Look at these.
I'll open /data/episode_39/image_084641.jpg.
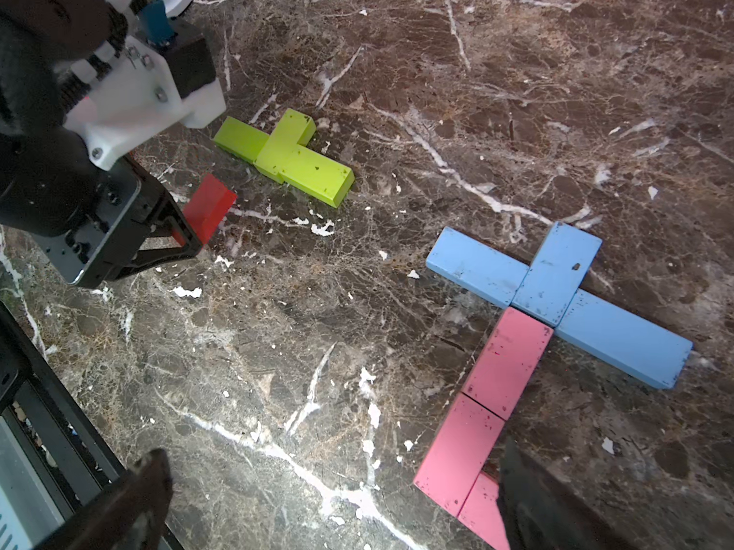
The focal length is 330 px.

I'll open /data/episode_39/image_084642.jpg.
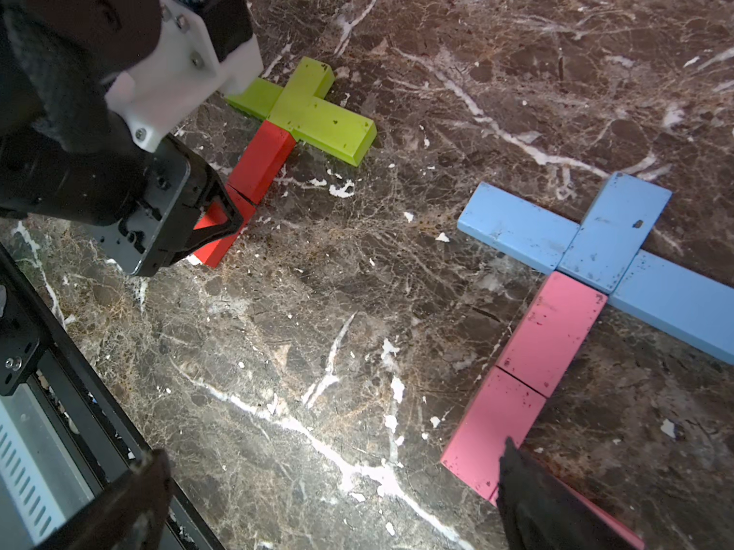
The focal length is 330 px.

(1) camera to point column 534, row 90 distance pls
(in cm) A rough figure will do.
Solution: 24 centimeters
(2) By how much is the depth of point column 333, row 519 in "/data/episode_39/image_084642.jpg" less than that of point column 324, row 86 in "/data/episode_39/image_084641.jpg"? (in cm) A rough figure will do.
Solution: 11 centimeters
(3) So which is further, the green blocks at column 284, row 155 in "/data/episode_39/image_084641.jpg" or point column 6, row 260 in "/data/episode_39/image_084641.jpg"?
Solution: point column 6, row 260 in "/data/episode_39/image_084641.jpg"
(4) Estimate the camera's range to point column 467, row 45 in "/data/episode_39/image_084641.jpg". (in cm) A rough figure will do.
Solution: 30 centimeters
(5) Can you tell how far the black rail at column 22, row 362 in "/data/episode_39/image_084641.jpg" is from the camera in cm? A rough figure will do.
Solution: 29 centimeters
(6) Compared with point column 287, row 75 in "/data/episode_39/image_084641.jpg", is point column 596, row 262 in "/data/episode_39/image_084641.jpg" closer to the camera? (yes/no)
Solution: yes
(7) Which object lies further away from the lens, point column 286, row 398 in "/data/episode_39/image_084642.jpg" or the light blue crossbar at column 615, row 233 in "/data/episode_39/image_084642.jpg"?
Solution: point column 286, row 398 in "/data/episode_39/image_084642.jpg"
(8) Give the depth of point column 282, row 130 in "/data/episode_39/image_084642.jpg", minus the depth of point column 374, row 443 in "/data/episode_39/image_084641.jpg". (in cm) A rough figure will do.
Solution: 4 centimeters
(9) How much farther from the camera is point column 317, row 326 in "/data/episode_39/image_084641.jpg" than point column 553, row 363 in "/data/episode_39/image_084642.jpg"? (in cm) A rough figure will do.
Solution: 7 centimeters
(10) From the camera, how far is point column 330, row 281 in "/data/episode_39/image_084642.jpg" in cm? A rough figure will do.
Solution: 24 centimeters
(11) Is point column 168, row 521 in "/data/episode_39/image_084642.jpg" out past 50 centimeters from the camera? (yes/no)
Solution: no
